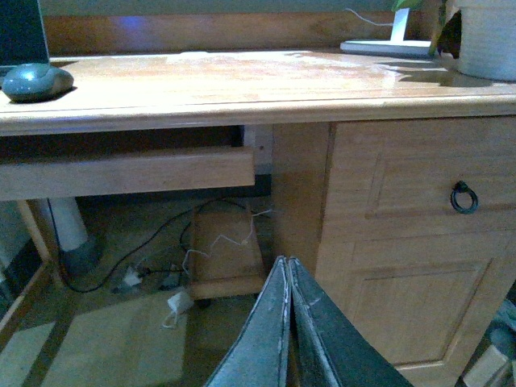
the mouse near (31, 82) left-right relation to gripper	Left
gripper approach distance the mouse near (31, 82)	0.308 m
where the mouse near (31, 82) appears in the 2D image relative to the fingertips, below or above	Above
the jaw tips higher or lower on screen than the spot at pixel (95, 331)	Higher
